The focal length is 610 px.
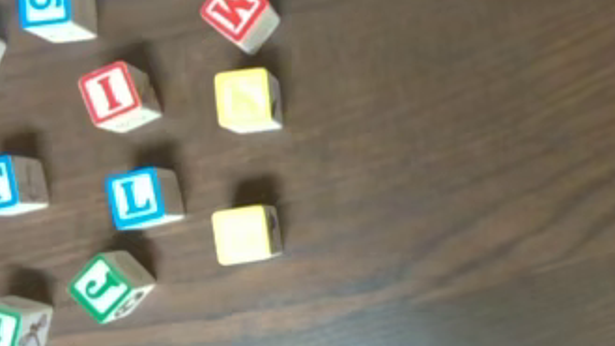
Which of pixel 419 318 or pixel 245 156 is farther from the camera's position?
pixel 245 156

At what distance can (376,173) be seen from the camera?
373 millimetres

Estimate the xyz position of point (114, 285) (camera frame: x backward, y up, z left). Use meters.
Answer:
(-0.368, -0.066, 0.109)

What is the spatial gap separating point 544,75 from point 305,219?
171 mm

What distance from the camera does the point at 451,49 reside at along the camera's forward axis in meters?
0.370

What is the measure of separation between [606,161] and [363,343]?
0.185 meters

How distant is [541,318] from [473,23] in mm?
185

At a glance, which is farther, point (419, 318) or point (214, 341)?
point (214, 341)

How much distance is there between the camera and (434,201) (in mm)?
365

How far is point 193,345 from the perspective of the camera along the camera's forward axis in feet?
1.273

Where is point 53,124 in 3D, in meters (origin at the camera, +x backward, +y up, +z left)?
(-0.417, 0.029, 0.157)

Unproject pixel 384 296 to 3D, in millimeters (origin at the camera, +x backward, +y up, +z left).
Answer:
(-366, -76, -48)

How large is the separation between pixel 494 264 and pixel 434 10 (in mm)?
160

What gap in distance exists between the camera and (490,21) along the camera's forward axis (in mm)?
366

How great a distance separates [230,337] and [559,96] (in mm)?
252

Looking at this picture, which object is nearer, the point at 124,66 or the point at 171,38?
the point at 124,66

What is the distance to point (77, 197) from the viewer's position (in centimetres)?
41.0

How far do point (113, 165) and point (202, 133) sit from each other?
0.061 m

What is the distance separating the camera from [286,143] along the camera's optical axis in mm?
385

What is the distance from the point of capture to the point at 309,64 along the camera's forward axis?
15.22 inches

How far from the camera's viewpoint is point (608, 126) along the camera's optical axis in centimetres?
34.7
